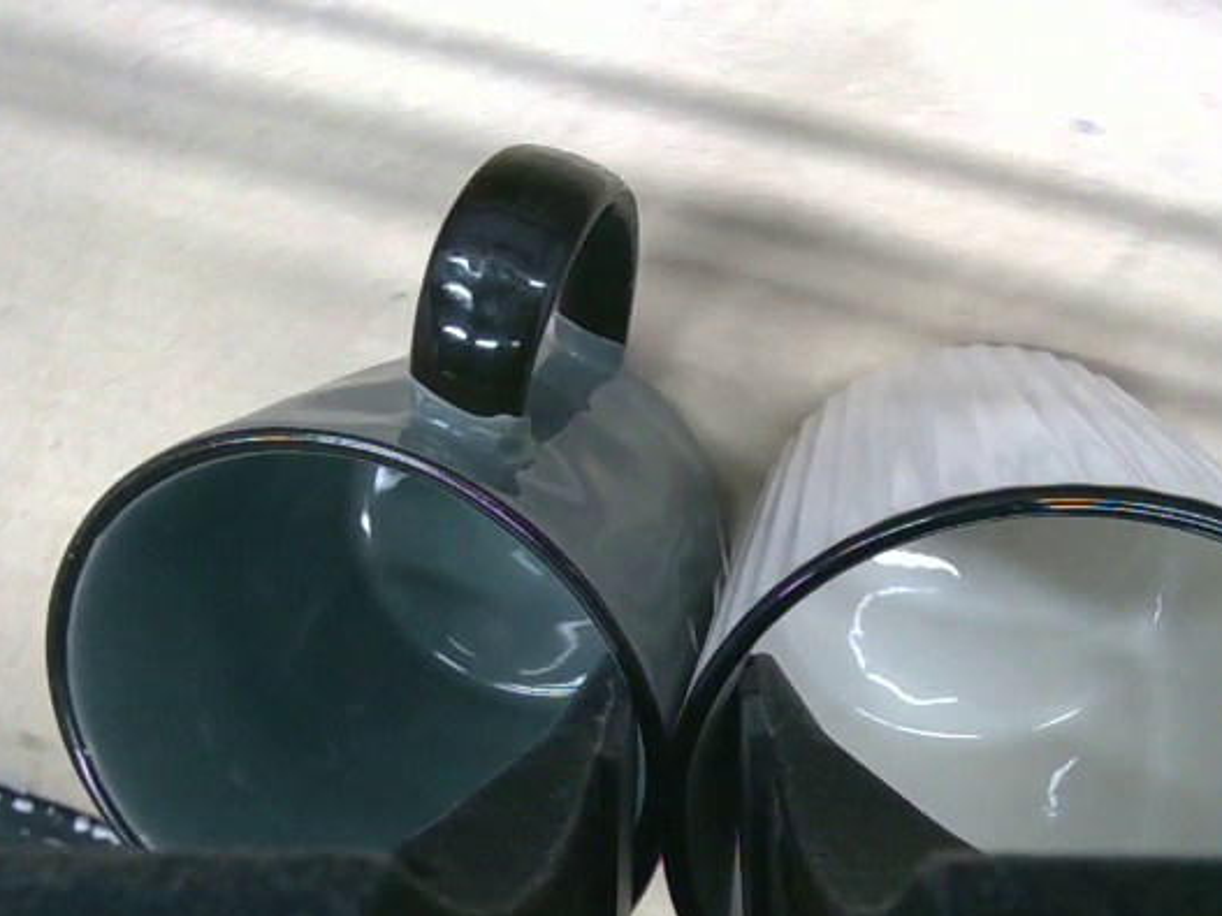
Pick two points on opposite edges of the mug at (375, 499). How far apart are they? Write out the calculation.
True size ≈ 9.7 cm
Endpoints: (129, 477), (720, 531)
Apparent size = sqrt((720 - 129)^2 + (531 - 477)^2) = 593 px
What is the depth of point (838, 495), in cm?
13.3
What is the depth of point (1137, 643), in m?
0.20
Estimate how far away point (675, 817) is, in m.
0.13
